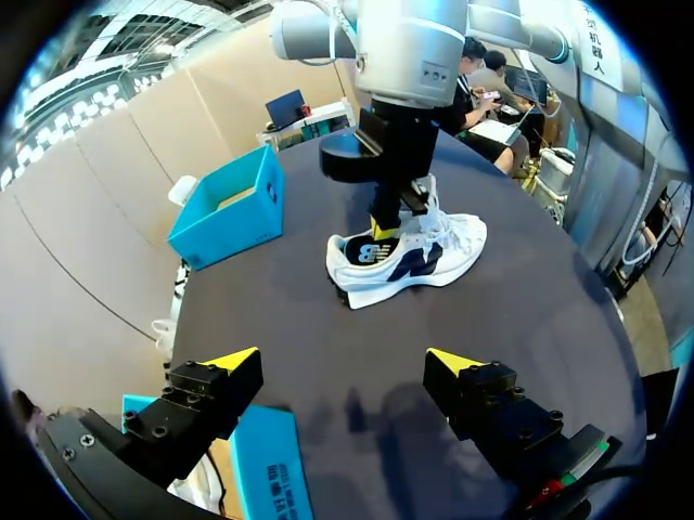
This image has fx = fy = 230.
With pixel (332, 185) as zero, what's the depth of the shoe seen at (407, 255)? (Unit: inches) -12.9
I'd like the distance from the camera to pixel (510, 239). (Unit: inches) 14.7
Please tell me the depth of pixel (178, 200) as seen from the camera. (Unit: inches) 55.0
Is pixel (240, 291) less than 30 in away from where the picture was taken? yes
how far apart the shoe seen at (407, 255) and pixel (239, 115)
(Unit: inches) 105.5
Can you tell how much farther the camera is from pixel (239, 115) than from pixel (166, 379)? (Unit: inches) 33.0
